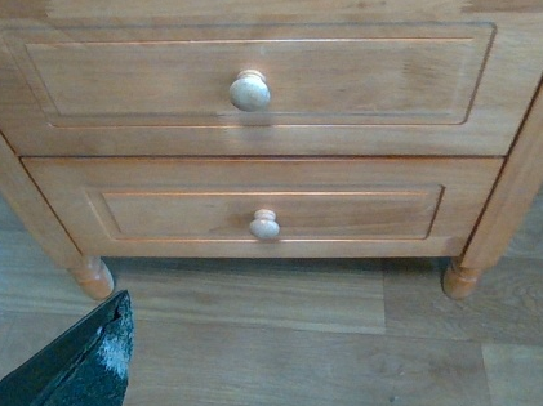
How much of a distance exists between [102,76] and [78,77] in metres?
0.016

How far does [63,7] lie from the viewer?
288mm

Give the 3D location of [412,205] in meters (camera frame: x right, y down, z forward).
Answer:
(0.117, 0.002, 0.423)

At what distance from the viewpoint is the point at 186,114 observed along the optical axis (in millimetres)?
349

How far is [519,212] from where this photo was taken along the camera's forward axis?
42.5 cm

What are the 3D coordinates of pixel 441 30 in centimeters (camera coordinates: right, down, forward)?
(9.7, -9.9, 28.6)

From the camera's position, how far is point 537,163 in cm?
37.4

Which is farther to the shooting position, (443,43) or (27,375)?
(443,43)

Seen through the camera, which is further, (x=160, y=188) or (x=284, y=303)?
(x=284, y=303)

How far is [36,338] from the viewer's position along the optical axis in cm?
57.7

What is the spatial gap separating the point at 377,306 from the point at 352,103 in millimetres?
312

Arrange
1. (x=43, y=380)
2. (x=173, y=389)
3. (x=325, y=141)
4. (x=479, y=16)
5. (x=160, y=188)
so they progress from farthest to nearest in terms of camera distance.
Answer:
(x=173, y=389)
(x=160, y=188)
(x=325, y=141)
(x=479, y=16)
(x=43, y=380)

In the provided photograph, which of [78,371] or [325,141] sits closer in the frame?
[78,371]

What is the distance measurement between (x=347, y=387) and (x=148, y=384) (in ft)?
0.671

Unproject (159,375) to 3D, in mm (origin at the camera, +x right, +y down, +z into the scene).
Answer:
(-117, 180, 545)

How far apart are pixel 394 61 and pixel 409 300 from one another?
34.8 centimetres

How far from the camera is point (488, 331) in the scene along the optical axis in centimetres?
55.3

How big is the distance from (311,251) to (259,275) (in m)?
0.134

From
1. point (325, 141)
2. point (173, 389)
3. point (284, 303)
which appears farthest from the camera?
point (284, 303)

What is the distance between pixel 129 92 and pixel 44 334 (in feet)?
1.195

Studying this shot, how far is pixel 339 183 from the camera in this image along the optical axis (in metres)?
0.404

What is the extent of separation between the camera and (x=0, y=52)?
1.033ft

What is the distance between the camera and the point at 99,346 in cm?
8.4
